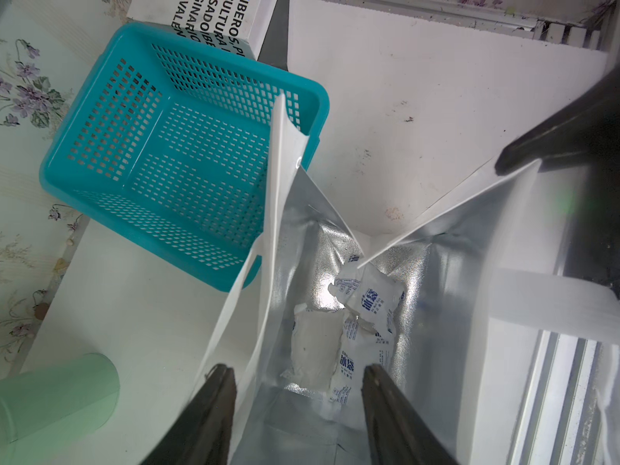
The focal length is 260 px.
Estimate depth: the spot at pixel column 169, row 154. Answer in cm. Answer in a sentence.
That's 44.9 cm.
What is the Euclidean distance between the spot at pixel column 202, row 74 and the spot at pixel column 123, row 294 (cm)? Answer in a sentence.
I'd say 35.2 cm.
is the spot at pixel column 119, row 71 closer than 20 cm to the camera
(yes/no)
No.
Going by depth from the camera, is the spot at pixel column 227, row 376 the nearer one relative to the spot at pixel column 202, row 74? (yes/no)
Yes.
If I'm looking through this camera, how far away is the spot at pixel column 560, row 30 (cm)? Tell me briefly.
Maybe 43.1 cm.
